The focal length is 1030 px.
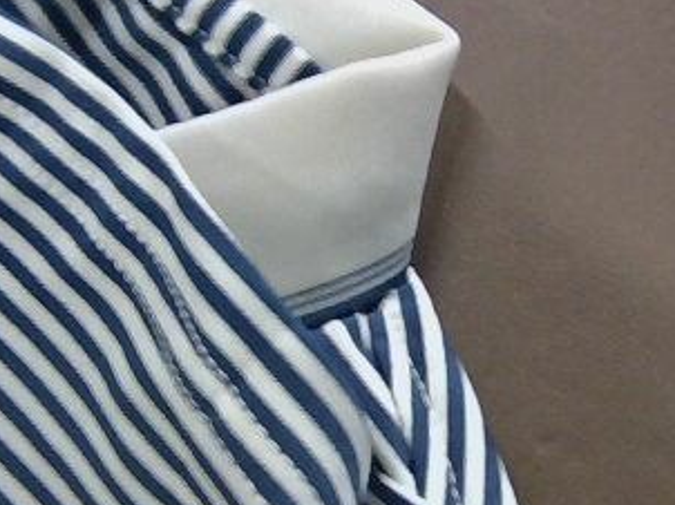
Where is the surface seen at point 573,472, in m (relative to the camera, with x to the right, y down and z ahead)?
(0.042, 0.040, 0.182)

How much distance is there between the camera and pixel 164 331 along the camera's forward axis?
166mm

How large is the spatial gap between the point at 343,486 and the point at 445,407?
0.087 feet

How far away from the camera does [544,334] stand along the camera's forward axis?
185 mm

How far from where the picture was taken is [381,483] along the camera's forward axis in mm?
164

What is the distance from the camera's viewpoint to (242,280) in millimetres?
164

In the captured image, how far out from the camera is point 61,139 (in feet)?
0.575

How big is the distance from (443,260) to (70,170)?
0.066m

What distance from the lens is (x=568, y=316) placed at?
0.607 feet

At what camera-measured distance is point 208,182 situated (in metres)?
0.173

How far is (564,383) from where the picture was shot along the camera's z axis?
18.4 centimetres

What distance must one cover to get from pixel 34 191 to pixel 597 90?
0.100m

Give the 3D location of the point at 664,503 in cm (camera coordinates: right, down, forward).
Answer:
(5.8, 4.5, 17.8)

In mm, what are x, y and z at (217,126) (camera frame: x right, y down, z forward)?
(-19, -20, 173)

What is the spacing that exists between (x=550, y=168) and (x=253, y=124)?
0.055 m

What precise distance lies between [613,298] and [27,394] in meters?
0.103

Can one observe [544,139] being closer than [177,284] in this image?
No

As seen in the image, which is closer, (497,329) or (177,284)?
(177,284)

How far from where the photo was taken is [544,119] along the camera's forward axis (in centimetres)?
19.0

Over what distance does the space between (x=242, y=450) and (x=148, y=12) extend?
82mm
